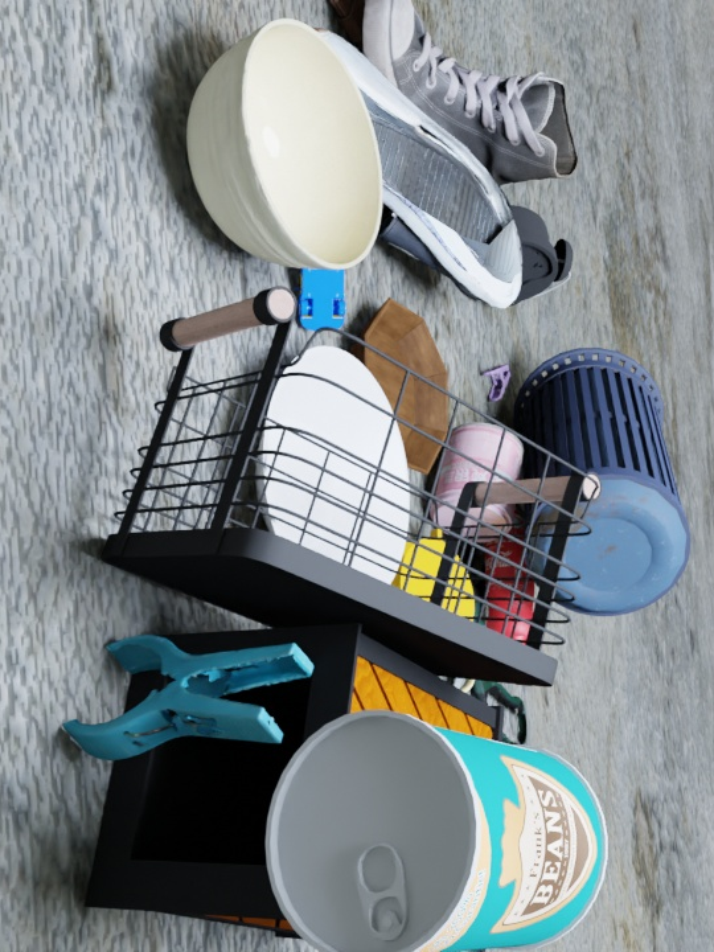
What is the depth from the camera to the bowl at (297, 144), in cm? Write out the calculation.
Edge pixels: (286, 18), (286, 266)
True size across the line of sight: about 15.4 cm
Apparent size = 266 - 18 = 248 px
Focal length: about 1210 px
Depth = focal length * true size / apparent size = 1210 * 15.4 / 248 = 75.1 cm
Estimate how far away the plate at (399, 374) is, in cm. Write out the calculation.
Edge pixels: (377, 310), (440, 448)
True size across the line of sight: about 11.5 cm
Apparent size = sqrt((440 - 377)^2 + (448 - 310)^2) = 152 px
Depth = focal length * true size / apparent size = 1210 * 11.5 / 152 = 91.5 cm
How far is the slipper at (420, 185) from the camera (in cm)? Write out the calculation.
Edge pixels: (321, 32), (508, 307)
True size across the line of sight: about 25.2 cm
Apparent size = sqrt((508 - 321)^2 + (307 - 32)^2) = 333 px
Depth = focal length * true size / apparent size = 1210 * 25.2 / 333 = 91.6 cm
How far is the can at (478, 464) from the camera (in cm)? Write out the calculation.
Edge pixels: (487, 423), (466, 538)
True size across the line of sight: about 9.4 cm
Apparent size = sqrt((487 - 466)^2 + (538 - 423)^2) = 117 px
Depth = focal length * true size / apparent size = 1210 * 9.4 / 117 = 97.2 cm
